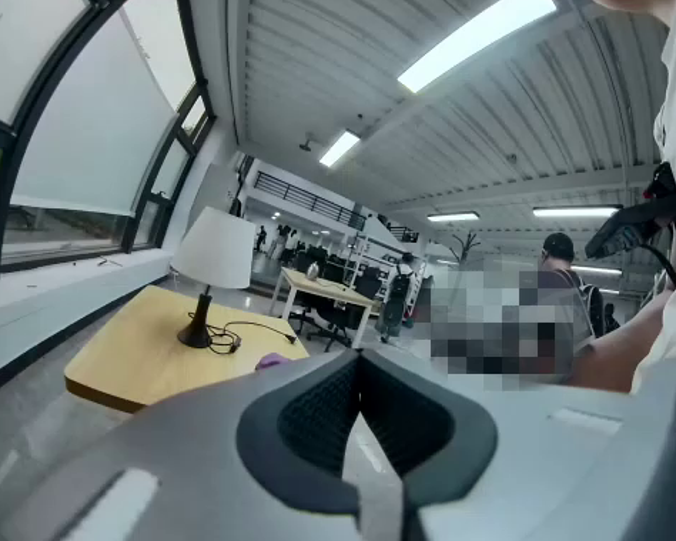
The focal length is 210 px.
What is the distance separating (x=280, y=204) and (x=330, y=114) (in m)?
3.21

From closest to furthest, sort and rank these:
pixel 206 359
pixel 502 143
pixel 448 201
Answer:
pixel 206 359 → pixel 502 143 → pixel 448 201

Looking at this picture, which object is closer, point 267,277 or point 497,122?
point 497,122

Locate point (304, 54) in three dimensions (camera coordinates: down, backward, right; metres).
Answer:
(-2.139, -1.541, -0.385)

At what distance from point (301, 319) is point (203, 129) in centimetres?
323.9

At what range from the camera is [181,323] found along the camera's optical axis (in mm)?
602

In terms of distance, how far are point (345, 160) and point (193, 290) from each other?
3174mm

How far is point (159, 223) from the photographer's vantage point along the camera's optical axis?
8.625ft

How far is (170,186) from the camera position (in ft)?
8.13

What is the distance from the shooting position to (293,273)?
269.8cm

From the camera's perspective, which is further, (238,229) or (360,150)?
(360,150)

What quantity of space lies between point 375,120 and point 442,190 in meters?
1.92

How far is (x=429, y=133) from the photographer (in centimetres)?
216.7

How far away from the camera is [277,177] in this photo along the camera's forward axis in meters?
5.27

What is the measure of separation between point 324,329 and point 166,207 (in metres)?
2.94

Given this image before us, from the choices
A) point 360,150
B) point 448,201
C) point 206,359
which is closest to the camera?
point 206,359

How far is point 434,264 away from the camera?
14.943 feet

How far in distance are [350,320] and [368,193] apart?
3.48 m

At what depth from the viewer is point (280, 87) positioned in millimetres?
2150

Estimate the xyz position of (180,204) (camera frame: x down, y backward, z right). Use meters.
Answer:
(-0.904, -2.723, -2.339)

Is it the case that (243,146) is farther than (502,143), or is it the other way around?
(243,146)

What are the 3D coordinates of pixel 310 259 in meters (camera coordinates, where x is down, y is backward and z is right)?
(-0.168, -3.225, -0.419)

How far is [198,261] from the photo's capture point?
45.6cm
